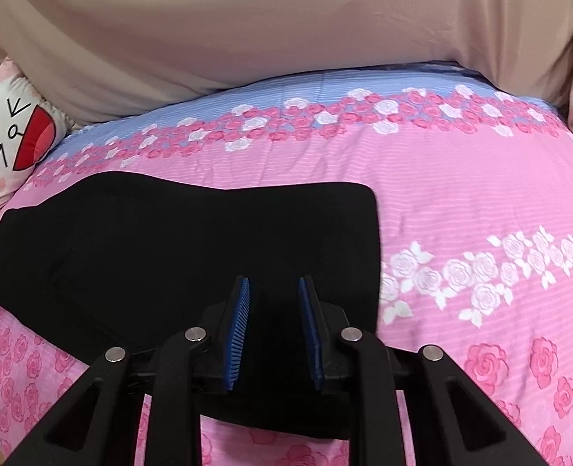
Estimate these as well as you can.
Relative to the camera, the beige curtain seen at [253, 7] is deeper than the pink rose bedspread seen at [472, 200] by 71 millimetres.
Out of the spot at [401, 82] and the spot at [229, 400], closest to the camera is the spot at [229, 400].
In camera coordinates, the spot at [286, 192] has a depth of 230 millimetres.
